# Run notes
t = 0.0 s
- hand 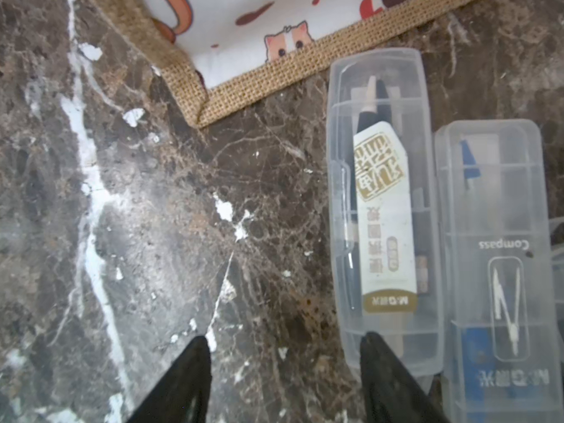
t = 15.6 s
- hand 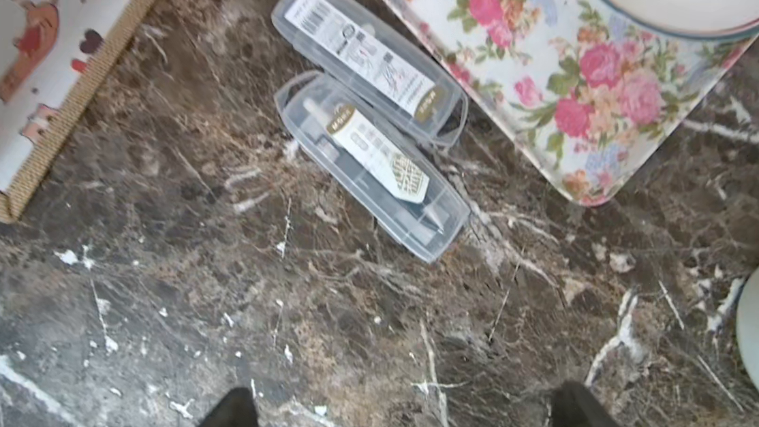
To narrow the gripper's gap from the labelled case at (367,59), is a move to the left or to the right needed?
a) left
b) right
a
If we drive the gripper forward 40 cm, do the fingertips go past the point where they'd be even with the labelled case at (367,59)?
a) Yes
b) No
a
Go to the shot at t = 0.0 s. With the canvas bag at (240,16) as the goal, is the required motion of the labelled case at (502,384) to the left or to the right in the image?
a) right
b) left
b
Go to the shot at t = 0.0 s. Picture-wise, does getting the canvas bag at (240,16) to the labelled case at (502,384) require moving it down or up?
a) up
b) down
b
